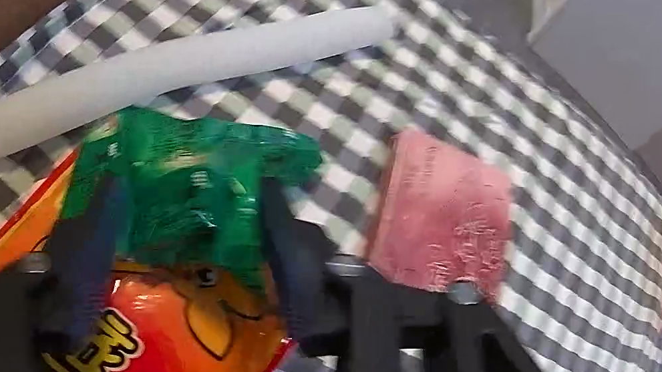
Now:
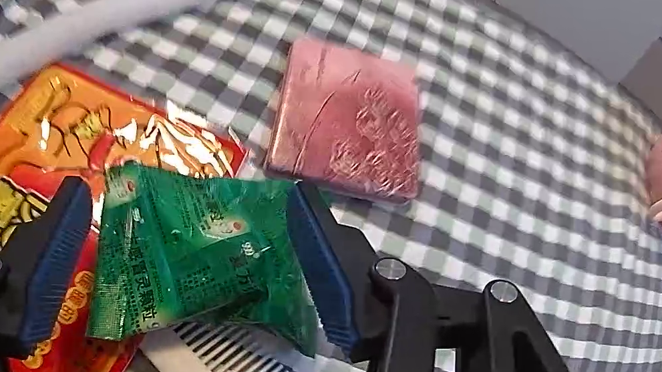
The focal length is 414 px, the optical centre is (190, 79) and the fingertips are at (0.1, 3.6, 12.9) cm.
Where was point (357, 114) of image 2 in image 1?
[455, 230]
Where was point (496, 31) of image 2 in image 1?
[579, 130]
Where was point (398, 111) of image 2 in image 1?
[493, 229]
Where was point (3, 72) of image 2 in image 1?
[47, 122]
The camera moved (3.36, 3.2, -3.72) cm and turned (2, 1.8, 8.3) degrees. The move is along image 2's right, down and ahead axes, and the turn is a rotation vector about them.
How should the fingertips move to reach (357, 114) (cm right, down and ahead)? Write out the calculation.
Same point in image 1: (455, 230)
Lens distortion: too large to triangulate
Depth ≈ 16.3 cm
Right of the camera ≈ 7.0 cm
Down from the camera ≈ 1.5 cm
From the fingertips = (right, down, depth) - fingertips = (7.0, 1.5, 16.3) - (0.1, 3.6, 12.9) = (6.9, -2.1, 3.4) cm
If I closed now, would that point be between the fingertips? no
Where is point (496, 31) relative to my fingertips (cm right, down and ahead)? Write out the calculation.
Same point in image 1: (579, 130)
Lens distortion: too large to triangulate
Depth ≈ 19.7 cm
Right of the camera ≈ 18.4 cm
Down from the camera ≈ -2.9 cm
From the fingertips = (right, down, depth) - fingertips = (18.4, -2.9, 19.7) - (0.1, 3.6, 12.9) = (18.3, -6.5, 6.8) cm
If I closed now, would that point be between the fingertips? no
